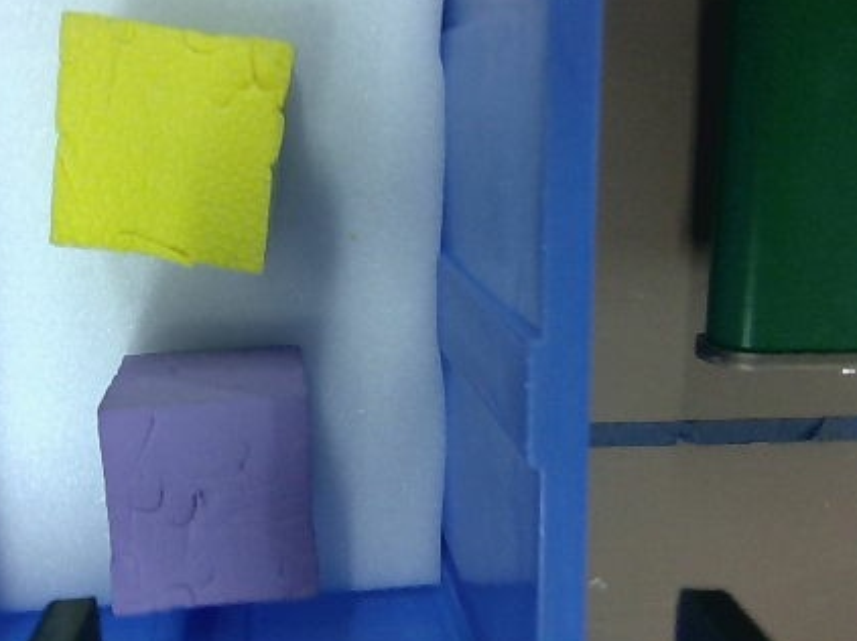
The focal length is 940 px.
Which way, left or right, is the correct direction to pan the camera to centre the purple block seen at <206, 433>?
Left.
If this image loads line by line from the bottom up, which of the yellow block seen at <169, 112> or the purple block seen at <206, 433> appears on screen first?
The purple block.
